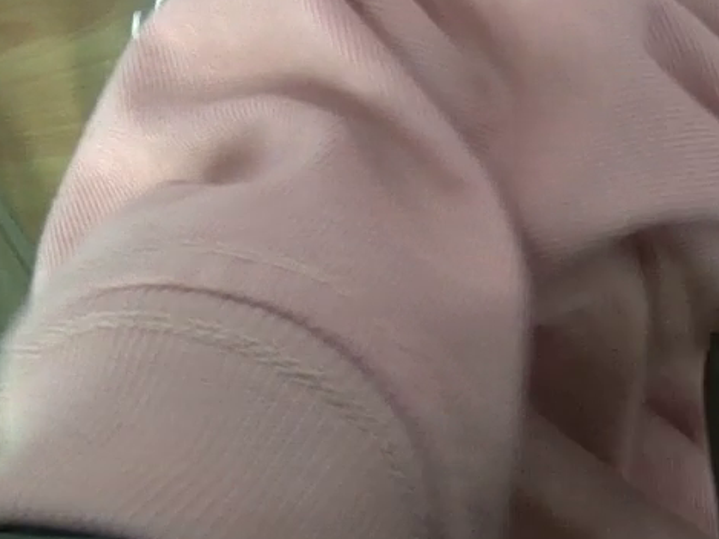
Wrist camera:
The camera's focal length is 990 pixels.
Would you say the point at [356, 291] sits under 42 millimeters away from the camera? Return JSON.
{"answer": false}
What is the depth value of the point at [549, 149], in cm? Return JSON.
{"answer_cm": 11.6}
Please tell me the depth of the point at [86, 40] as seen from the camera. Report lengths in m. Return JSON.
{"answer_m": 0.285}
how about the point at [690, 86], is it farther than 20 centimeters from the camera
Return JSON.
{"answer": false}
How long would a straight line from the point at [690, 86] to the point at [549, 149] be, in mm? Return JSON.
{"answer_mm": 22}
